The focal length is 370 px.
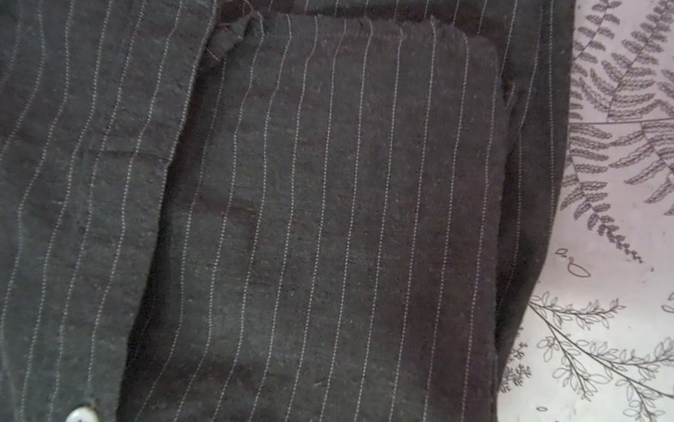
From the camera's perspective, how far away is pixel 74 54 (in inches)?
5.68

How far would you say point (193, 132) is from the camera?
5.59 inches

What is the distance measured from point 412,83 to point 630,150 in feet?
0.292

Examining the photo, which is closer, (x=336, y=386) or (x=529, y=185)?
(x=336, y=386)

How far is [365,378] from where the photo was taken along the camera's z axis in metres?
0.121

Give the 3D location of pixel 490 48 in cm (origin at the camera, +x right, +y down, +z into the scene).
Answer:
(5.5, -5.3, 13.2)

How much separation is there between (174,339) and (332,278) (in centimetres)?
5.9

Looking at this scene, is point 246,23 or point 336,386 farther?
point 246,23

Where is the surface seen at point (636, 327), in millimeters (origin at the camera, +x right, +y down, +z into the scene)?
(115, 42, 130)

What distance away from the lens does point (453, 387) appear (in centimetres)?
11.8

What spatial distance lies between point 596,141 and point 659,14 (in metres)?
0.049

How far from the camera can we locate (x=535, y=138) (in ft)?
0.471

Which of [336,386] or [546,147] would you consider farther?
[546,147]

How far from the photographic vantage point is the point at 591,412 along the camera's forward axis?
0.436ft

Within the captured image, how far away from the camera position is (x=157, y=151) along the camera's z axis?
0.452 feet

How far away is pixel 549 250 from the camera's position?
14.2cm

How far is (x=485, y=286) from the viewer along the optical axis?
12.3cm

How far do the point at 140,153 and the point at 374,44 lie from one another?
88 mm

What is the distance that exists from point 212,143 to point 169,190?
0.069 ft

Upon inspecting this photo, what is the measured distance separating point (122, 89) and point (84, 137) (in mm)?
20

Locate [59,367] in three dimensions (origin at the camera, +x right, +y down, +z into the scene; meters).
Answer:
(-0.091, 0.049, 0.130)
